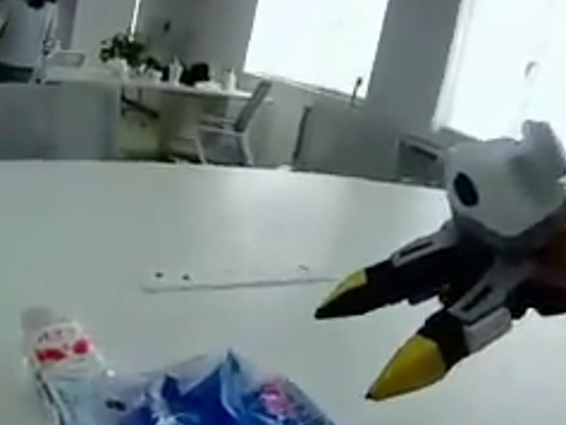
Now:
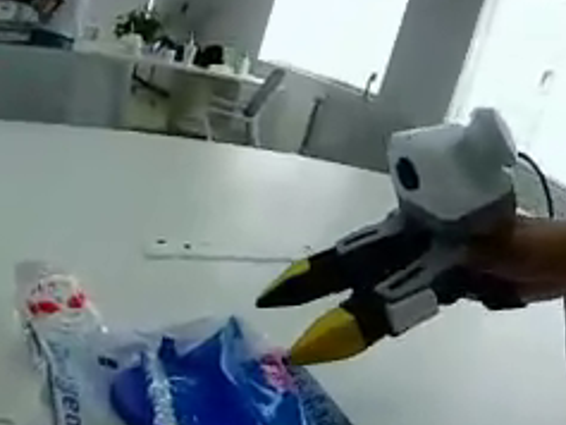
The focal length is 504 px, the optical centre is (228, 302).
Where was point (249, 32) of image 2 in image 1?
[232, 46]
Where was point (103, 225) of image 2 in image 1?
[102, 263]
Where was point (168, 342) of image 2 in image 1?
[170, 381]
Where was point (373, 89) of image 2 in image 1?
[360, 94]
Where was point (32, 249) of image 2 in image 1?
[35, 292]
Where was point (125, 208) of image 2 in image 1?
[122, 243]
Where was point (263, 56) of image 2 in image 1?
[249, 69]
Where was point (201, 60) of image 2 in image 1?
[188, 79]
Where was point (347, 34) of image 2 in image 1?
[329, 40]
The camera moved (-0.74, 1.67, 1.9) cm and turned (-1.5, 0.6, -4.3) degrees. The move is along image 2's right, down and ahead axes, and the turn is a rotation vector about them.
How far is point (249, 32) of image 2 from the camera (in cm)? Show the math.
Match in image 1: (232, 46)
Lens distortion: too large to triangulate
Depth by eye ≈ 462.7 cm
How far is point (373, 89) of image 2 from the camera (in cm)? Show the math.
Match in image 1: (360, 94)
Lens distortion: too large to triangulate
Depth by eye ≈ 326.4 cm
